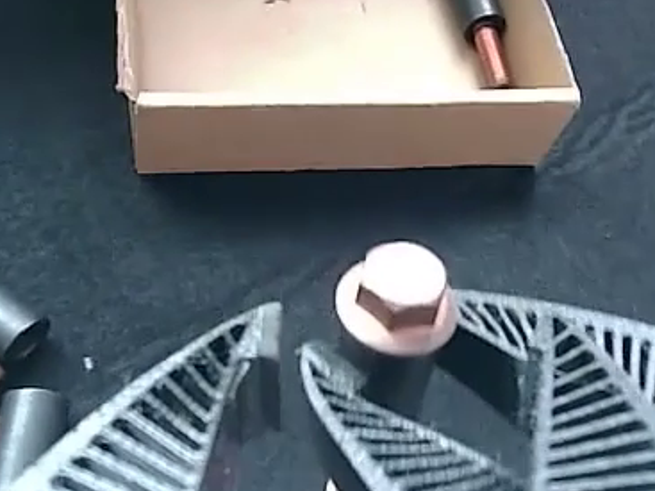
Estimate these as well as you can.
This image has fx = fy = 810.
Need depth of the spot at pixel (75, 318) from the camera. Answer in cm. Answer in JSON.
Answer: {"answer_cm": 25}
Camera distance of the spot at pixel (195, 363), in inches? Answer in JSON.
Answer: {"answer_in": 5}
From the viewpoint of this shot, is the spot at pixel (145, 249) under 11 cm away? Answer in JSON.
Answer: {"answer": false}
